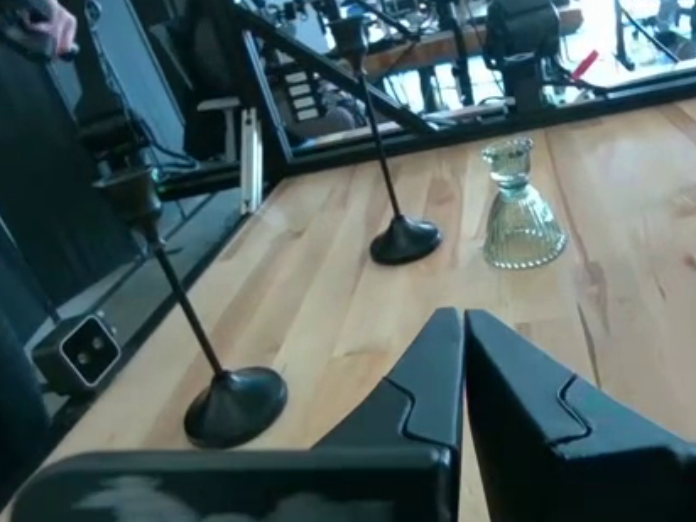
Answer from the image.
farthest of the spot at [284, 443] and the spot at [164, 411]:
the spot at [164, 411]
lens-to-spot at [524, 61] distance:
0.666 meters
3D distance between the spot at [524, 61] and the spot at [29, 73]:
2.646 meters
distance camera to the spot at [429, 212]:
0.565 meters
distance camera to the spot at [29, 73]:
2.646 meters
